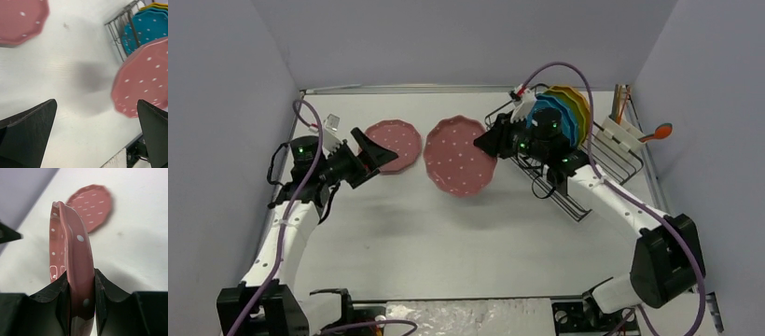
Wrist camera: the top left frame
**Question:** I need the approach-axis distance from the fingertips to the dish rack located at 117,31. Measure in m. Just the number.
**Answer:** 0.412

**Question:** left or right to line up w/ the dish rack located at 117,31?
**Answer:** right

